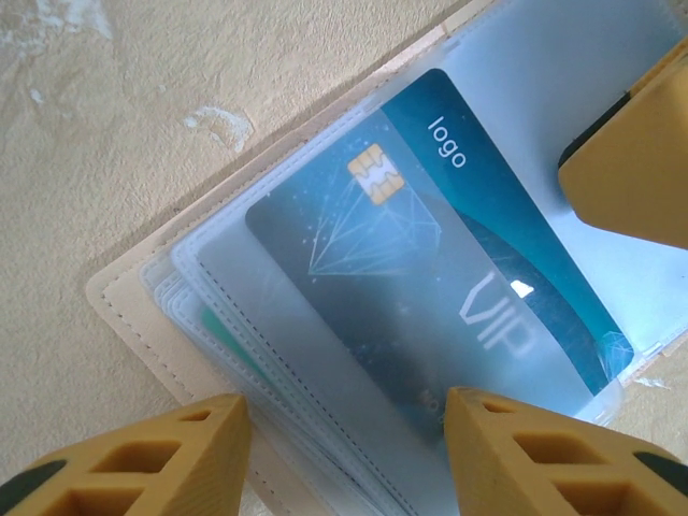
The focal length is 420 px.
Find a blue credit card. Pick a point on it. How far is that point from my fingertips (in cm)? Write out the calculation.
Where the fingertips would meet: pixel (343, 408), depth: about 9.4 cm
Blue credit card: pixel (383, 230), depth: about 9.9 cm
Forward = object depth - fingertip depth = 9.9 - 9.4 = 0.5 cm
Right of the fingertips: about 0.9 cm
Down from the fingertips: about -4.0 cm
Distance = sqrt(forward^2 + right^2 + down^2) = sqrt(0.5^2 + 0.9^2 + (-4.0)^2) = 4.1 cm
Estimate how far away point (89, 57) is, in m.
0.09
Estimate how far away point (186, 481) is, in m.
0.06
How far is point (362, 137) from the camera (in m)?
0.10
